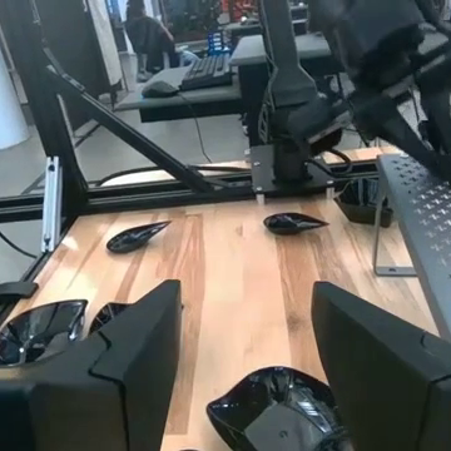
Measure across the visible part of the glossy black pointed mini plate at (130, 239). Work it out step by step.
Actual size ≈ 8.3 cm
Edge pixels: (107, 247), (161, 229)
Size in pixels = √((161 − 107)² + (247 − 229)²) = 57 px
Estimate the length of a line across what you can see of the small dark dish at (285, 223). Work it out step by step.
Actual size ≈ 8.6 cm
Edge pixels: (263, 224), (327, 224)
Size in pixels = 327 − 263 = 64 px
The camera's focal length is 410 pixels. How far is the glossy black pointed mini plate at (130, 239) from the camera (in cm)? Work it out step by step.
Distance = focal length × actual size / size in pixels = 410 × 8.3 / 57 = 59.7 cm
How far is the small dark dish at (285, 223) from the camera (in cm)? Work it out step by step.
Distance = focal length × actual size / size in pixels = 410 × 8.6 / 64 = 55.1 cm
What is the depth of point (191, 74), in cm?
157.7
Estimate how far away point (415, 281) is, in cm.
43.7
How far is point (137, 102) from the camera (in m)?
1.601
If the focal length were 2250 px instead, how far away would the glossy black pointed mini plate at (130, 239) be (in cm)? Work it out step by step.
Distance = focal length × actual size / size in pixels = 2250 × 8.3 / 57 = 327.6 cm
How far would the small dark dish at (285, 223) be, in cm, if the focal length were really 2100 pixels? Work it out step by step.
Distance = focal length × actual size / size in pixels = 2100 × 8.6 / 64 = 282.2 cm
